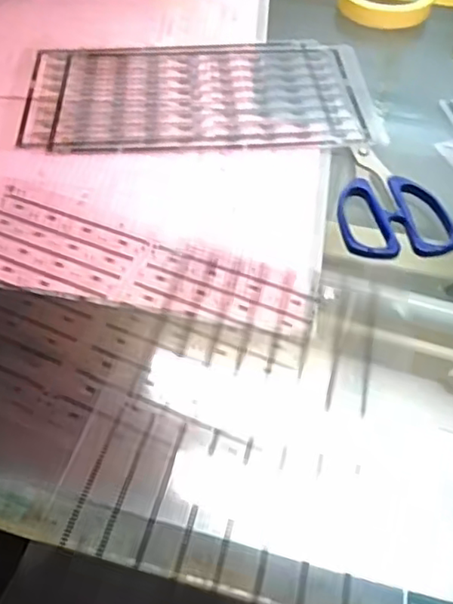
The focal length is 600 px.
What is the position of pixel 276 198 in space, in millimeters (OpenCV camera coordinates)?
(37, -77, 437)

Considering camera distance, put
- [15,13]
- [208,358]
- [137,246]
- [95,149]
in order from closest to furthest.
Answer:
[208,358] < [137,246] < [95,149] < [15,13]

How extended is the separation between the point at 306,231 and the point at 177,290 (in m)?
0.10

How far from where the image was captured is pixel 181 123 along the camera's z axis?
49.1 centimetres

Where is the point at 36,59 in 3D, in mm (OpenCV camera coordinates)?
(-181, -231, 543)

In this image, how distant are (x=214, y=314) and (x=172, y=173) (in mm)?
135

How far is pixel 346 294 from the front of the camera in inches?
14.94

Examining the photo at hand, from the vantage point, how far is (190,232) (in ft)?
1.35

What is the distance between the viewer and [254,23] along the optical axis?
606mm

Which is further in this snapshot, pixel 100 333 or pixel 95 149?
pixel 95 149

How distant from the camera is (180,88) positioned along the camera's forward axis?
52.2 cm

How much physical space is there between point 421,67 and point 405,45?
31mm

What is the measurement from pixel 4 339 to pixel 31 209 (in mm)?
108

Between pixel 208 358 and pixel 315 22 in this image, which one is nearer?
pixel 208 358

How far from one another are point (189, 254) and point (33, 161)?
0.523 feet

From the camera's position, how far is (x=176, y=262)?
0.40 metres

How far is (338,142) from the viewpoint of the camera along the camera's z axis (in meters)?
0.47

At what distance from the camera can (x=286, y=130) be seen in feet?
1.60

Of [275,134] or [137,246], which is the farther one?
[275,134]

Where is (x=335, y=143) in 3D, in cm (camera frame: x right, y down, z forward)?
(8.7, -12.8, 47.4)

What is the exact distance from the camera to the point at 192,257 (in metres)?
0.40

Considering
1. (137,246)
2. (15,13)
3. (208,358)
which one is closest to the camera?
(208,358)

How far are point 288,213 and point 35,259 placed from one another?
0.18m
